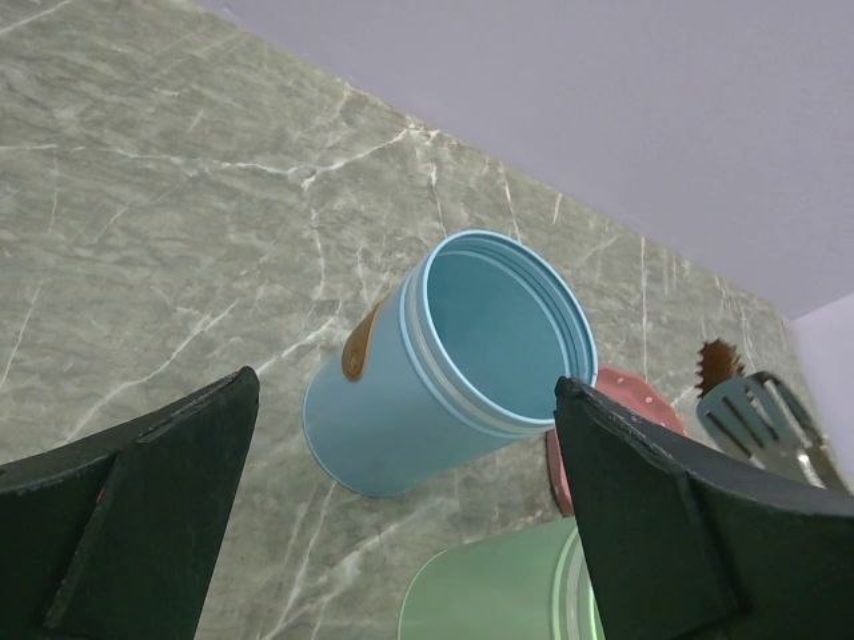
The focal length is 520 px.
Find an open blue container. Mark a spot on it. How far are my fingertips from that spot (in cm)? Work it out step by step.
Where the fingertips would meet: pixel (404, 385), depth ≈ 14.9 cm
Open blue container: pixel (387, 427), depth ≈ 26.9 cm
Forward = object depth - fingertip depth = 26.9 - 14.9 = 12.0 cm
Right of the fingertips ≈ -1.3 cm
Down from the fingertips ≈ 3.6 cm
Distance = √(forward² + right² + down²) = √(12.0² + (-1.3)² + 3.6²) = 12.6 cm
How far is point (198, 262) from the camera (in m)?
0.351
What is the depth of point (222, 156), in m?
0.401
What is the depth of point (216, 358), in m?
0.328
